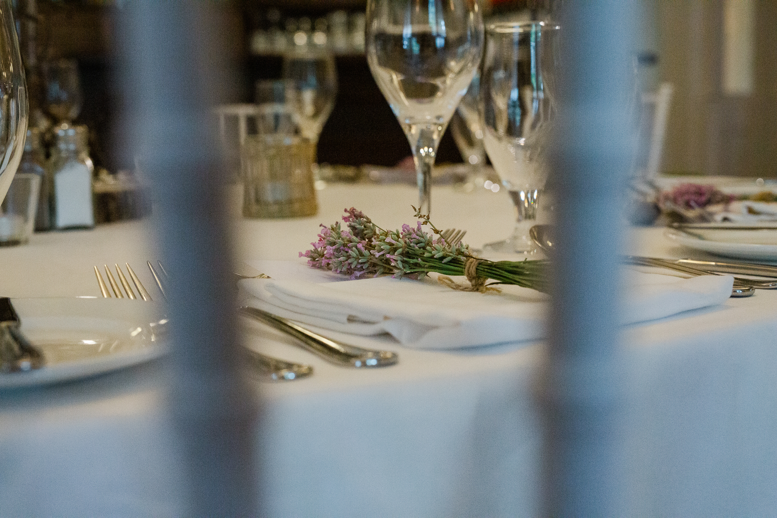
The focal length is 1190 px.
How long is the salt shaker located at x=70, y=182, measured along its longest visible side? Answer in inches. Round it. Reply in plain English.
=> It's about 4 inches long.
In the actual world, the silver fork located at x=255, y=357 is how far from the salt shaker located at x=70, y=182? Answer in inches. Round it. Reply in plain English.
=> It comes to 23 inches.
In terms of distance to the camera, which is greater: the lavender bouquet located at x=413, y=254 or the salt shaker located at x=70, y=182? Reply in plain English.
=> The salt shaker, by depth.
Depth of the silver fork located at x=255, y=357 from the viewer? Answer in inches. Round it. Reply in plain English.
=> The camera is 21 inches from the silver fork located at x=255, y=357.
